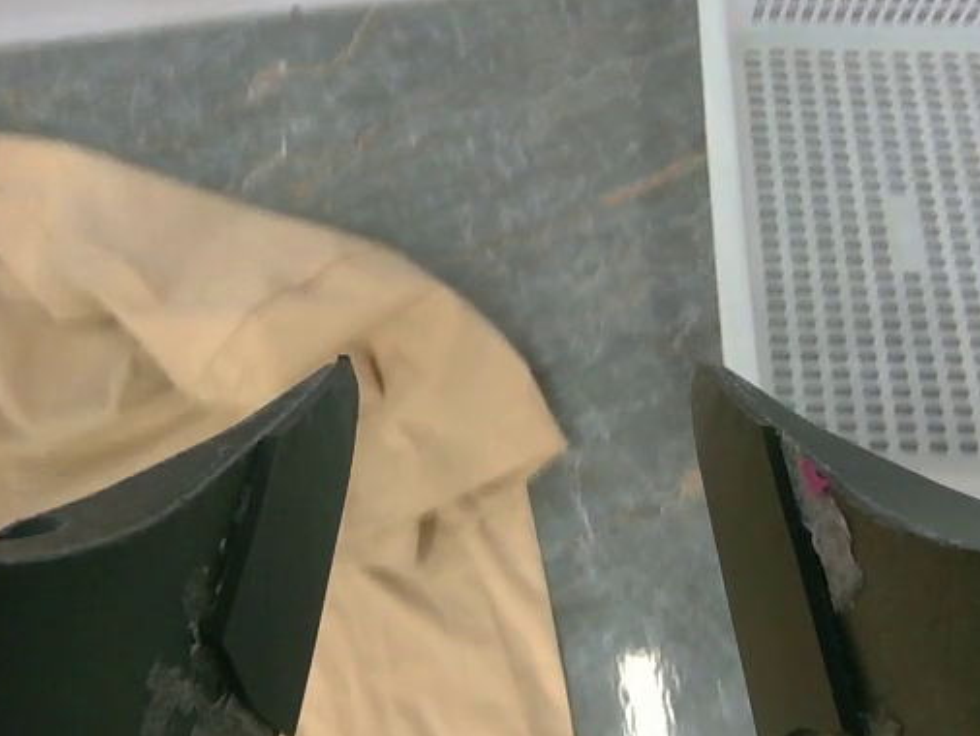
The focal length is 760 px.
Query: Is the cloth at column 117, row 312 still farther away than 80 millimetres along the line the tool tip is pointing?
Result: Yes
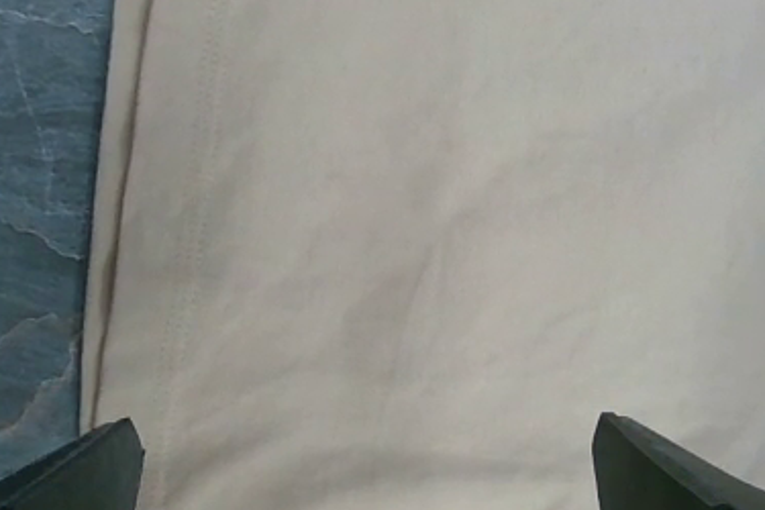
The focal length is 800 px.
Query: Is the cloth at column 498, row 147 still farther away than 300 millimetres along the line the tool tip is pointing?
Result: No
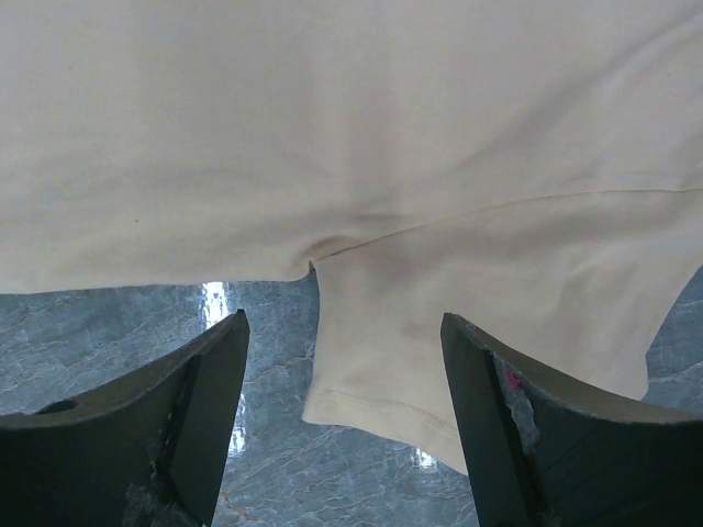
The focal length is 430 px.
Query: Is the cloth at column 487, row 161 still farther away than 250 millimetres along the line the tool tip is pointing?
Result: No
